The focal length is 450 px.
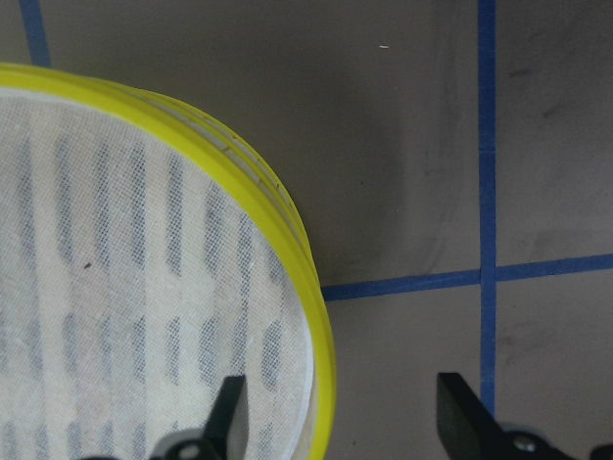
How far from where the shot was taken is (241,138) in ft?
0.832

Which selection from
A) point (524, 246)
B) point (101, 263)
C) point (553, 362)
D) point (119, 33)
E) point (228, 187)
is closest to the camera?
point (228, 187)

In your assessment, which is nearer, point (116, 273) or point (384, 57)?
point (116, 273)

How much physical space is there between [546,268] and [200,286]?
219 mm

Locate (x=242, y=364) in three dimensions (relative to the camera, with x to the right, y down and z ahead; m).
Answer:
(-0.027, 0.057, 0.193)

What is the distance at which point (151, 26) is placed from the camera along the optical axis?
0.239 meters

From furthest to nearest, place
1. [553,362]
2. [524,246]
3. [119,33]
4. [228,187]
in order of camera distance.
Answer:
1. [553,362]
2. [524,246]
3. [119,33]
4. [228,187]

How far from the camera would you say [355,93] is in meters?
0.253

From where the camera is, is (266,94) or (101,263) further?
(266,94)

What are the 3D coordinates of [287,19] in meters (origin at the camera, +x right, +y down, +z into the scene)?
(-0.010, -0.113, 0.241)

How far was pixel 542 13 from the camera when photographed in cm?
24.7

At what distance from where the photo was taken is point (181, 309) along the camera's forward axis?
0.611 ft

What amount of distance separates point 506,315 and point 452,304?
0.037 m

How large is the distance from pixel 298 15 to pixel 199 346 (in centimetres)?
17.7

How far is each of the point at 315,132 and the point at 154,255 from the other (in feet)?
0.396

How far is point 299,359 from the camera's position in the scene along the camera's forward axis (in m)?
0.193

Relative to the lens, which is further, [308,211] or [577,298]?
[577,298]

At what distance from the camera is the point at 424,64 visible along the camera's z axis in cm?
25.1

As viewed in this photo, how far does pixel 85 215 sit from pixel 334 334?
0.552 feet

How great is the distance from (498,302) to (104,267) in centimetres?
23.2

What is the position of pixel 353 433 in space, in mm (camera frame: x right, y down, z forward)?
(31, 136, 305)

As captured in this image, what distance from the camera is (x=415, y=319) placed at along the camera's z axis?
11.32 inches

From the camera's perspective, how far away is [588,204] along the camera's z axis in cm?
27.5
